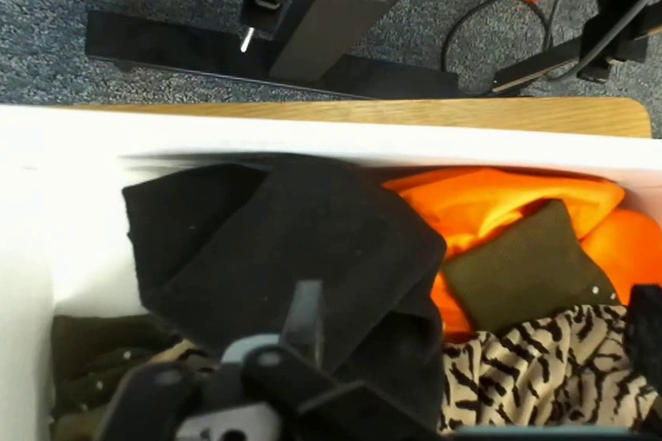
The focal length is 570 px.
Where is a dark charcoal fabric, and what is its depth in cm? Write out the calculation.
Location: (304, 240)
Opposite edges: (126, 211), (436, 308)
Size in pixels = √((436 − 126)² + (308 − 211)²) = 325 px
True size ≈ 13.9 cm
Distance = focal length × true size ÷ size in pixels = 570 × 13.9 ÷ 325 = 24.4 cm
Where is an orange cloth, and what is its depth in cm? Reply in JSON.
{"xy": [483, 198], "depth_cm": 28.2}
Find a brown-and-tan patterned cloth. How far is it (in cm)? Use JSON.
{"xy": [536, 374], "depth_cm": 29.0}
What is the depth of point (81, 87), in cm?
93.3
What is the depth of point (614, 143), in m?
0.21
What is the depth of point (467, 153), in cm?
20.5
